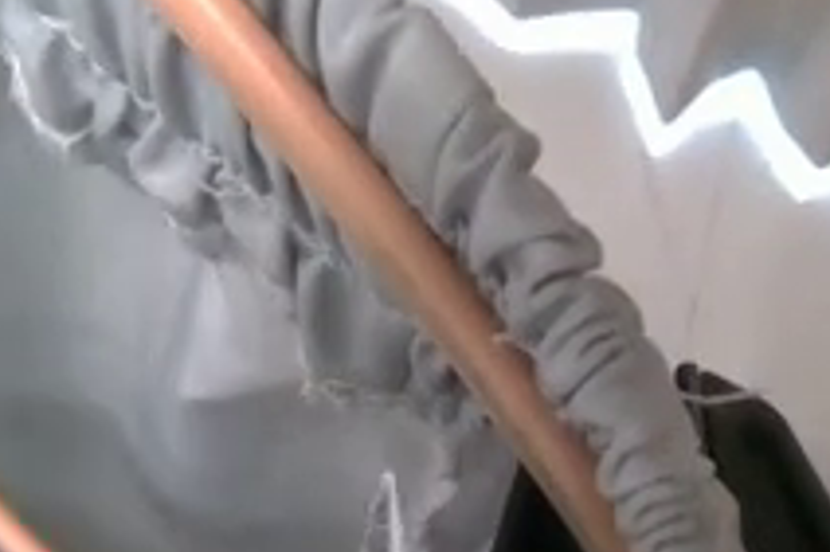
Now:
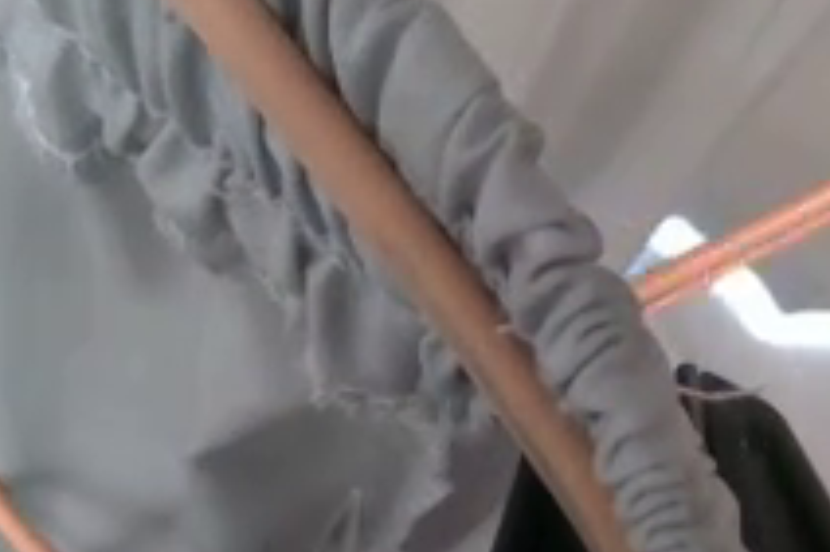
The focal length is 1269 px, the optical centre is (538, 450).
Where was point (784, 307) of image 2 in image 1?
out of view
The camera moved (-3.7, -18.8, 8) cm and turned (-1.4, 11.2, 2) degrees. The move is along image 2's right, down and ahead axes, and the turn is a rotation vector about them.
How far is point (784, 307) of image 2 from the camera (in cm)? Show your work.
Same point in image 1: out of view, so can't triangulate
Estimated depth ≈ 136.7 cm
